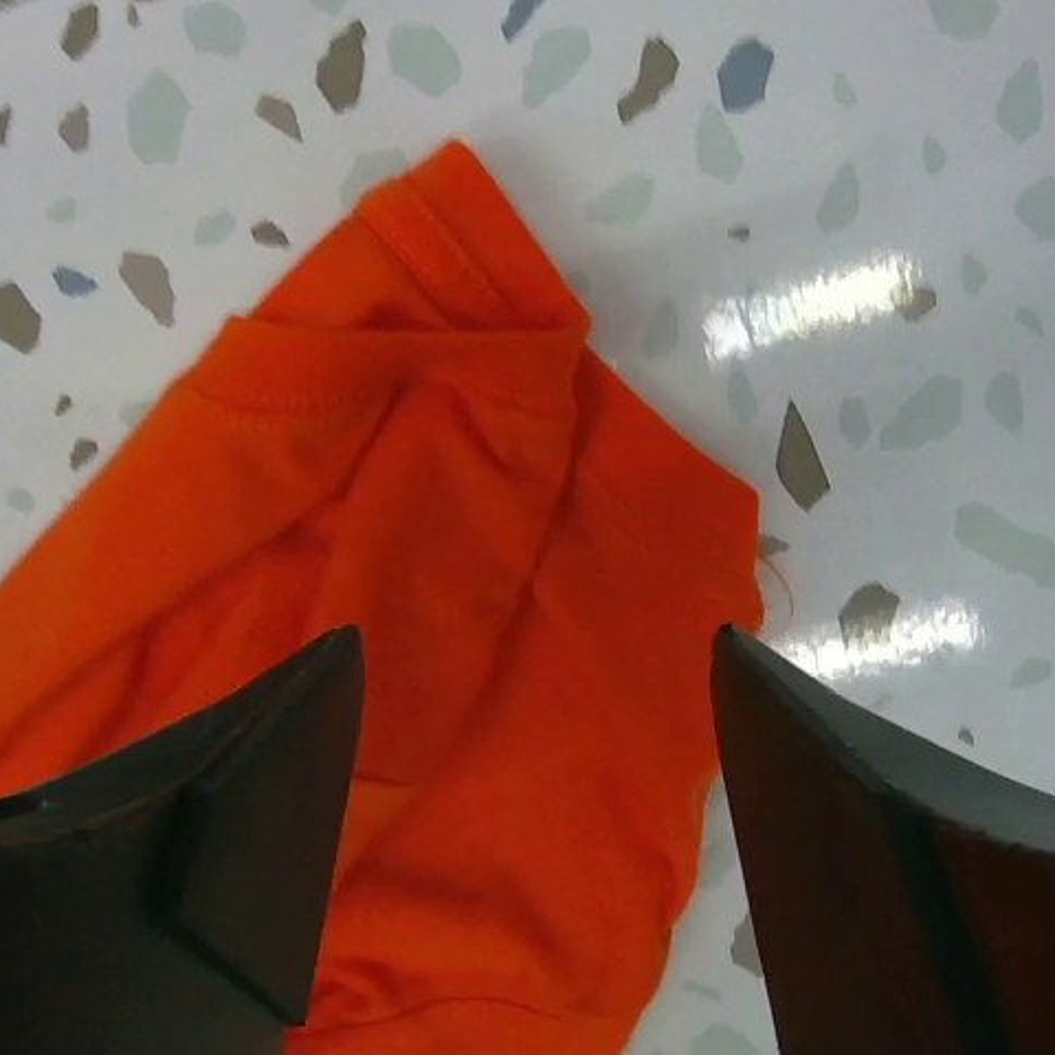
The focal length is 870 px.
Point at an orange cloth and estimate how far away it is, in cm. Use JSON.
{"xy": [401, 451], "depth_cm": 20.9}
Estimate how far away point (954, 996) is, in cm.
6.4
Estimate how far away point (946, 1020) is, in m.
0.07
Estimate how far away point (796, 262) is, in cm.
20.6
